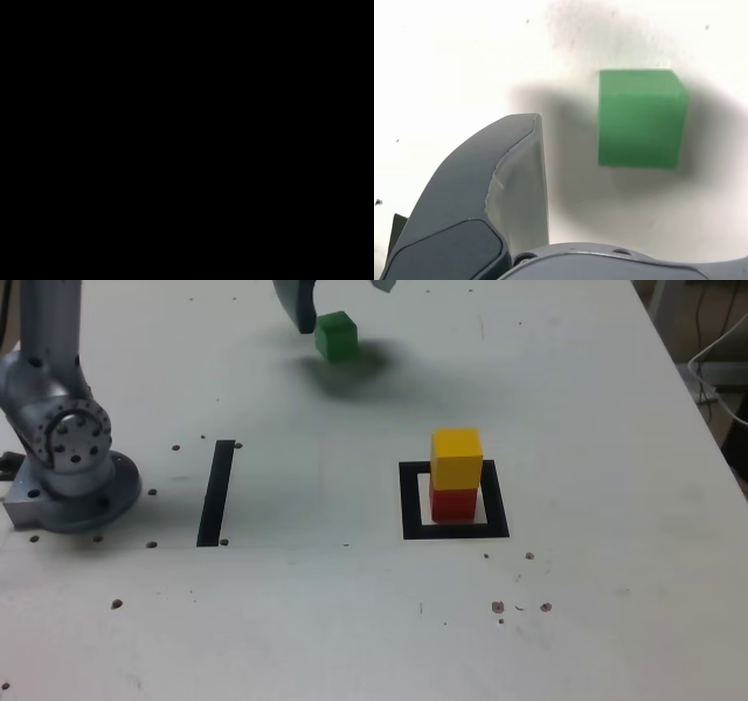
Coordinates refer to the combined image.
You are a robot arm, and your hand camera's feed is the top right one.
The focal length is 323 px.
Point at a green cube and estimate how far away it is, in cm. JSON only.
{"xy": [640, 119], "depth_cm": 15.3}
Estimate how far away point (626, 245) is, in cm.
24.3
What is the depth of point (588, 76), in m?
0.187
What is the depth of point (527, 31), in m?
0.181
